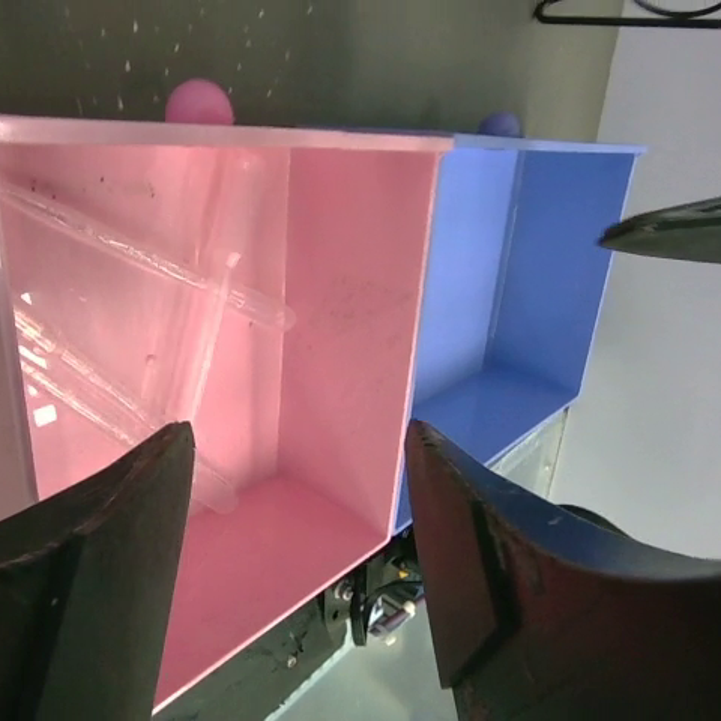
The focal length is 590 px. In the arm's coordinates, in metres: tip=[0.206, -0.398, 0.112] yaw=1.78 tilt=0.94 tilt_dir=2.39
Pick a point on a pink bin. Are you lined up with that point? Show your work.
Pink bin: pixel (120, 278)
Going straight down, the gripper lands at: (106, 352)
Offset right in the image ~ 0.008 m
Offset up in the image ~ 0.025 m
Image right, in the arm's axes = (cos(yaw), sin(yaw)) = (cos(1.78), sin(1.78)) = (-0.208, 0.978)
Image up, in the arm's axes = (-sin(yaw), cos(yaw)) = (-0.978, -0.208)
Move = offset right * image right + offset up * image up = 0.008 * (-0.208, 0.978) + 0.025 * (-0.978, -0.208) = (-0.026, 0.003) m
Goal = tip + move = (0.206, -0.398) + (-0.026, 0.003) = (0.180, -0.395) m
Length of the move = sqrt((-0.026)**2 + 0.003**2) = 0.026 m
Lined up (within 0.02 m)? 0.026 >= 0.02, so no
